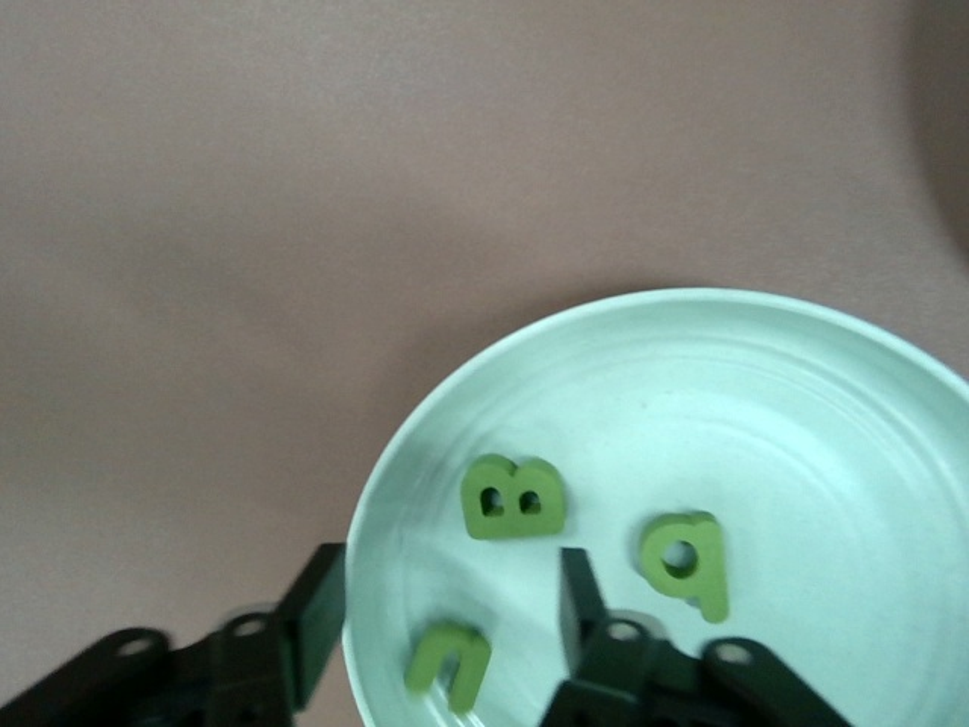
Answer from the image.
- Suppose a half-photo thumbnail must include the part of the green plate at pixel column 775, row 415. Which half, left or right, should it show?
(A) right
(B) left
- A
- Which half, top or bottom, does the green plate at pixel column 775, row 415 occupy after the frame is given a three-quarter turn anticlockwise?
(A) bottom
(B) top
- A
- Looking at a transparency of this image from its reverse side, is the small green letter at pixel column 698, row 579 to the right or left?
(A) left
(B) right
- A
